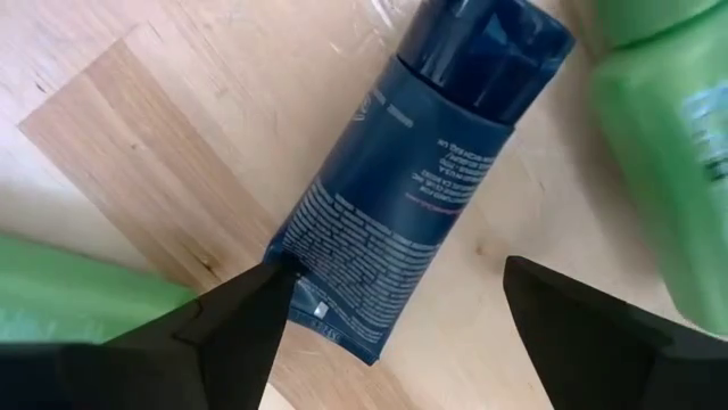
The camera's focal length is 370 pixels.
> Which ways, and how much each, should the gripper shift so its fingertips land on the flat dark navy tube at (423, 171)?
Roughly 2 millimetres right, 35 millimetres up and 20 millimetres back.
